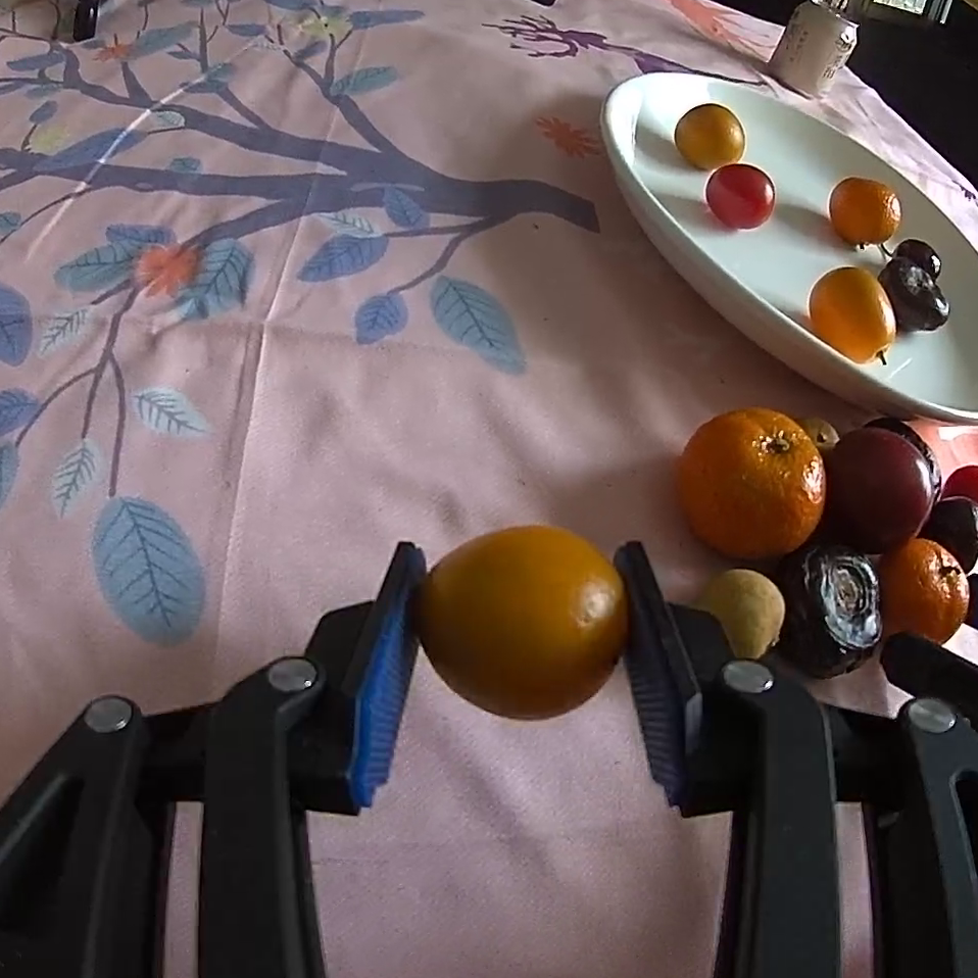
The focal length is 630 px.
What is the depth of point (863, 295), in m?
0.22
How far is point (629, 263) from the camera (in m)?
0.25
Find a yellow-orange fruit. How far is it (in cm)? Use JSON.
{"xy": [523, 621], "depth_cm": 9.3}
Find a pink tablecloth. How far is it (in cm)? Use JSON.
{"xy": [211, 404], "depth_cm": 16.5}
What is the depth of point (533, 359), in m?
0.20
